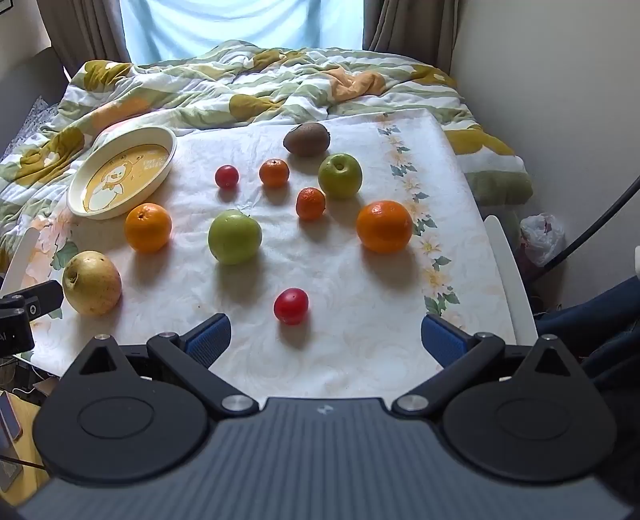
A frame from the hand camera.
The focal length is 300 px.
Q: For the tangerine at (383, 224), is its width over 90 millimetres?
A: no
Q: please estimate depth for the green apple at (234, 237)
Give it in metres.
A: Estimated at 0.270 metres.
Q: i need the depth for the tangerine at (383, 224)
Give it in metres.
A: It's roughly 0.284 metres from the lens.
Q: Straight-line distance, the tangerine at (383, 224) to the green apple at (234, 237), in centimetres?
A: Close to 14.2 centimetres.
